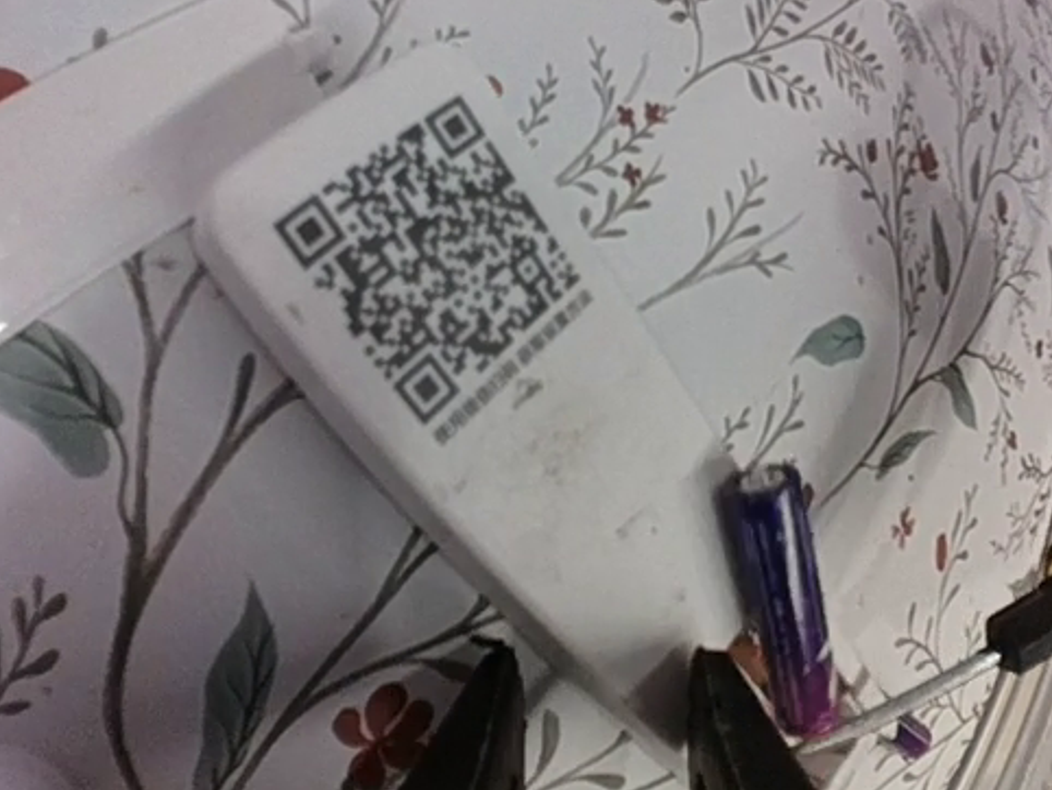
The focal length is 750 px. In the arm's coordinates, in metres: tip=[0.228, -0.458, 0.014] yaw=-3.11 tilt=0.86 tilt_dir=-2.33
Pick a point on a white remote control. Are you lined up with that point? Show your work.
White remote control: pixel (389, 243)
Where the gripper would land if lowered vertically: (607, 681)
Offset right in the picture ≈ -0.034 m
Offset up in the picture ≈ 0.054 m
Picture right, in the arm's axes = (cos(yaw), sin(yaw)) = (cos(-3.11), sin(-3.11)) = (-1.000, -0.032)
Picture up, in the arm's axes = (-sin(yaw), cos(yaw)) = (0.032, -1.000)
Move = offset right × picture right + offset up × picture up = -0.034 × (-1.000, -0.032) + 0.054 × (0.032, -1.000) = (0.036, -0.053) m
Target = tip + move = (0.228, -0.458) + (0.036, -0.053) = (0.264, -0.511) m
Distance to move = √(0.036² + (-0.053)²) = 0.064 m
Lined up (within 0.02 m)? 0.064 ≥ 0.02, so no
